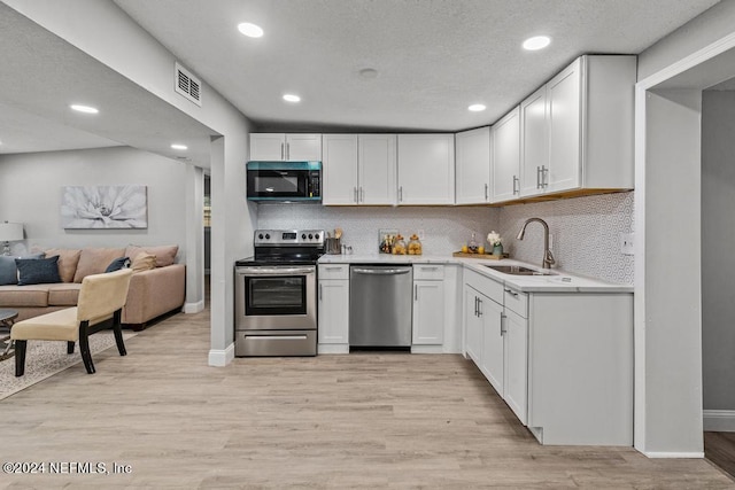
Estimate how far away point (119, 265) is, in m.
4.47
